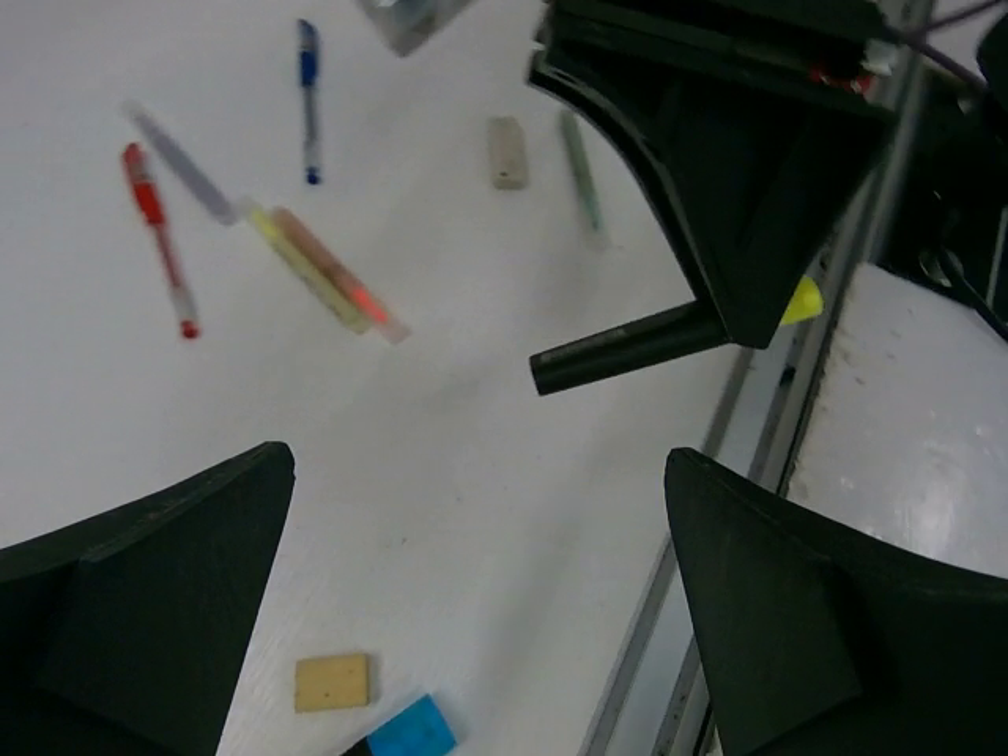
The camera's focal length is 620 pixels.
<question>Calculate the distance from the small pale block near <331, 681> to the blue pen near <309, 35>. Reply in plain English.</question>
<answer>Around 0.430 m, point to point.</answer>
<question>how long the small pale block near <331, 681> is? Reply in plain English.</question>
<answer>That's around 0.032 m.</answer>
<question>Compare the depth of the small pale block near <331, 681> and the blue pen near <309, 35>. Which is farther? Reply in plain English.</question>
<answer>It's the blue pen.</answer>
